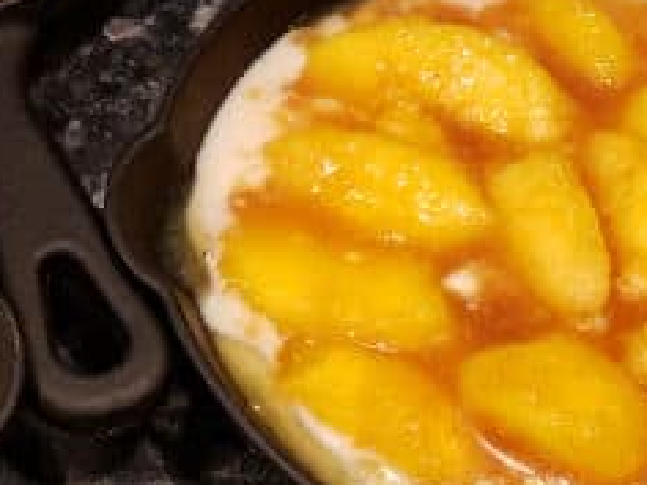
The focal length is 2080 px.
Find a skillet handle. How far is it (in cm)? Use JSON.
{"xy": [50, 239], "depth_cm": 39.7}
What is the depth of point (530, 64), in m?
0.416
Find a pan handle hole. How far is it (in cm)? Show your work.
Pixel: (80, 319)
Edge pixels: (50, 253), (105, 371)
Apparent size = sqrt((105 - 50)**2 + (371 - 253)**2) = 130 px
True size ~ 2.5 cm
Depth = focal length * true size / apparent size = 2080 * 2.5 / 130 = 40.0 cm
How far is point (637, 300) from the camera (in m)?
0.389
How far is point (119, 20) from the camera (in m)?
0.481
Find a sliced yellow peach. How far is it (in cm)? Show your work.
Pixel: (442, 78)
Edge pixels: (308, 47), (574, 110)
Apparent size = sqrt((574 - 308)**2 + (110 - 47)**2) = 273 px
True size ~ 5.5 cm
Depth = focal length * true size / apparent size = 2080 * 5.5 / 273 = 41.9 cm
